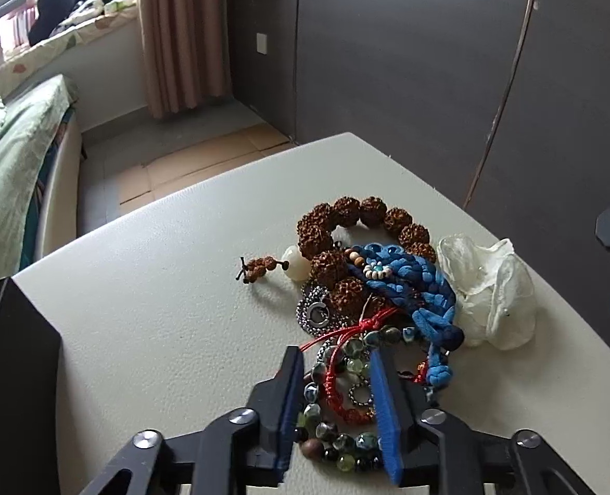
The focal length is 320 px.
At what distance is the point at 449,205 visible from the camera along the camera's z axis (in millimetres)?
225

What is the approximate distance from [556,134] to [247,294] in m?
0.518

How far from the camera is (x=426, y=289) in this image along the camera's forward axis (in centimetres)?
15.0

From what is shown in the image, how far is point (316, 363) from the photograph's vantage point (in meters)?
0.149

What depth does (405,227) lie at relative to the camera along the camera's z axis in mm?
191

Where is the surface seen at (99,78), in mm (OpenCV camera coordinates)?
(-999, -823, 1142)

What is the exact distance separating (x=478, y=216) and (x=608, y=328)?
13.94 inches

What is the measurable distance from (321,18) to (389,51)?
0.295 metres

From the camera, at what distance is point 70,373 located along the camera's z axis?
139mm

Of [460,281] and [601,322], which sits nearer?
[460,281]

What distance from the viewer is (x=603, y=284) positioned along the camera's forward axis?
0.364 meters

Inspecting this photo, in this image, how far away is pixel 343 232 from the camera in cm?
21.2

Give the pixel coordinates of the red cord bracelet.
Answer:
(331, 384)

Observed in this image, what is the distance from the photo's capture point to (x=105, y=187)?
105.5 centimetres

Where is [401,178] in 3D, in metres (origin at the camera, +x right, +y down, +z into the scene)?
(0.078, -0.057, 0.250)

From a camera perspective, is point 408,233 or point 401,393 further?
point 408,233

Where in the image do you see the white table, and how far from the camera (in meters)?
(166, 307), 0.173 meters

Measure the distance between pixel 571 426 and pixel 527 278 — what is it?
0.094 m

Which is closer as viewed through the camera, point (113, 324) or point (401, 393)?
point (401, 393)
